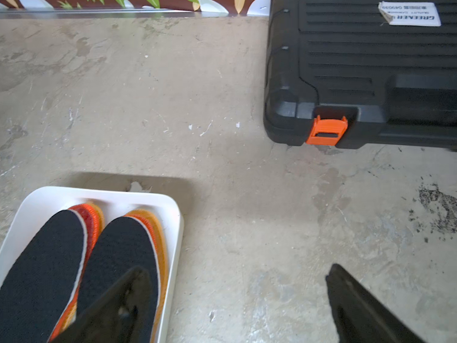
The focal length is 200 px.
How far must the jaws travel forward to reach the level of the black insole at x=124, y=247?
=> about 9.5 cm
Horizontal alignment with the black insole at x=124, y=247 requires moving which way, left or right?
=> left
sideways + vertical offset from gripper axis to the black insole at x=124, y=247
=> left: 12.1 cm, down: 9.0 cm
